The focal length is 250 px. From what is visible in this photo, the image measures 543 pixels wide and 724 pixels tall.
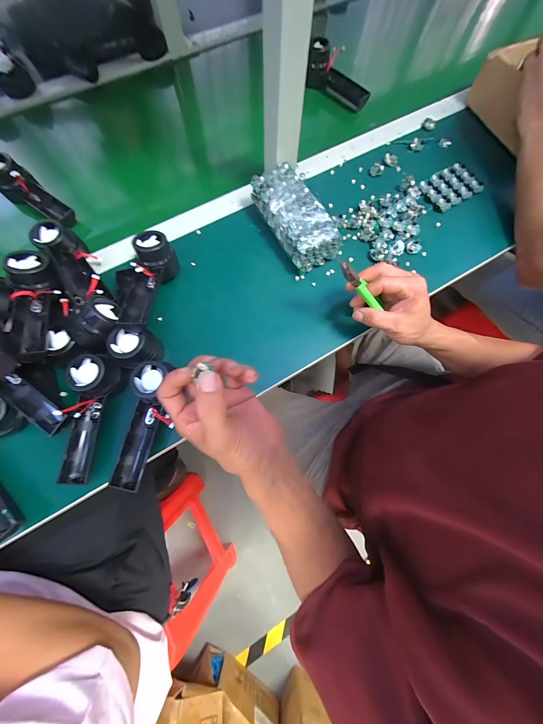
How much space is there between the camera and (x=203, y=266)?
0.412m

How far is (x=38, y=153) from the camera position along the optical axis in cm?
143.2

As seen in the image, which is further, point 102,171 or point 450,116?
point 102,171

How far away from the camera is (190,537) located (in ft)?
3.090

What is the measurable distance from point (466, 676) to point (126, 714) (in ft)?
1.132

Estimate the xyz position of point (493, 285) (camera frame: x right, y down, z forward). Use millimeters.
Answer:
(543, -187, 611)

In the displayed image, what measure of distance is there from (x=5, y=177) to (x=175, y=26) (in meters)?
0.461

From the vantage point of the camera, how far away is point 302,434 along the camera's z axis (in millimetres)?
489

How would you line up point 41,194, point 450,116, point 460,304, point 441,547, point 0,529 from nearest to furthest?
1. point 441,547
2. point 0,529
3. point 41,194
4. point 450,116
5. point 460,304

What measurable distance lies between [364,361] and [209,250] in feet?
1.350

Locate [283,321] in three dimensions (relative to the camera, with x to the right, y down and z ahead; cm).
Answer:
(1.8, -6.3, 39.7)

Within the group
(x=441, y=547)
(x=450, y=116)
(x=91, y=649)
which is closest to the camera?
(x=441, y=547)

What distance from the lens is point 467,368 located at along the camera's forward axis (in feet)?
1.217

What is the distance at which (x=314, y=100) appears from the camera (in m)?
0.555

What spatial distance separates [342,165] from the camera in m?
0.463

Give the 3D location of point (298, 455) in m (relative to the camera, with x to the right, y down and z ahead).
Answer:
(0.052, 0.180, 0.480)

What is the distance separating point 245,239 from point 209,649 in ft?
3.978

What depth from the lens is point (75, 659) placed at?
256mm

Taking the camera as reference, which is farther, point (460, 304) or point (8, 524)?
point (460, 304)

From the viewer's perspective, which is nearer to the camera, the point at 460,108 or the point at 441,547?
the point at 441,547

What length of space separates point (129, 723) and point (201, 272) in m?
0.538

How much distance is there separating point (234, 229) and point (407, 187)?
1.042ft

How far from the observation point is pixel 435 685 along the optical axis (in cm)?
12.7
